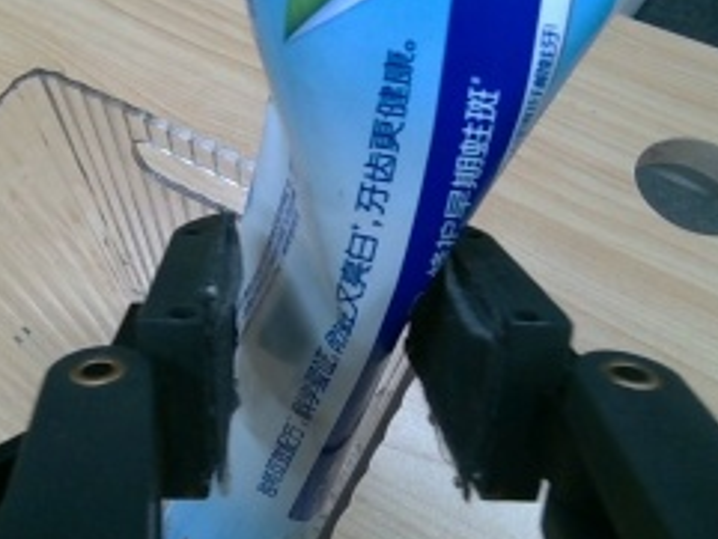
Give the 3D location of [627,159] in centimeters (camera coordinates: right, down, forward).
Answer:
(11.3, -4.7, 29.2)

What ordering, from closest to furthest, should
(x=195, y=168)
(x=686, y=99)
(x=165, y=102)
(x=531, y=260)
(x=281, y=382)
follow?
(x=281, y=382) → (x=195, y=168) → (x=531, y=260) → (x=165, y=102) → (x=686, y=99)

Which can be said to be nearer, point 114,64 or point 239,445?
point 239,445

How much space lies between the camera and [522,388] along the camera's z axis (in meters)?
0.077

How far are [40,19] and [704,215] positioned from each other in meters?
0.325

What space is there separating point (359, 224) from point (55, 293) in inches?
5.84

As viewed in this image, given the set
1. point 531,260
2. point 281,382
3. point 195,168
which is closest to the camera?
point 281,382

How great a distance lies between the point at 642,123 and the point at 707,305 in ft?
0.293

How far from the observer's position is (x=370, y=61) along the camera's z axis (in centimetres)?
6.1

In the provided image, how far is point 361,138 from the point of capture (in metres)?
0.065

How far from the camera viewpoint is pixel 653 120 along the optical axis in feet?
0.998

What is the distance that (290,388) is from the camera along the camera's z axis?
85 millimetres

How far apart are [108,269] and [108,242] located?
14 mm

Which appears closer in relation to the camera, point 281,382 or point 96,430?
point 96,430

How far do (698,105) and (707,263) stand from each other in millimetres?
85

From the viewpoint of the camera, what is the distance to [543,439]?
0.264 ft

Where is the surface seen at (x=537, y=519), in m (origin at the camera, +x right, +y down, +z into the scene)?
(0.055, 0.079, 0.215)

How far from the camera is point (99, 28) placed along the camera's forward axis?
31.1cm

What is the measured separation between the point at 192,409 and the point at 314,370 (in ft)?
0.052

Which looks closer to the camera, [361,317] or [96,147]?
[361,317]

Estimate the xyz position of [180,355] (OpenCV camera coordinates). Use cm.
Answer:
(-2.1, 1.0, 7.3)

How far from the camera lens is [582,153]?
0.958 ft

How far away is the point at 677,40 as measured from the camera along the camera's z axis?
332 millimetres
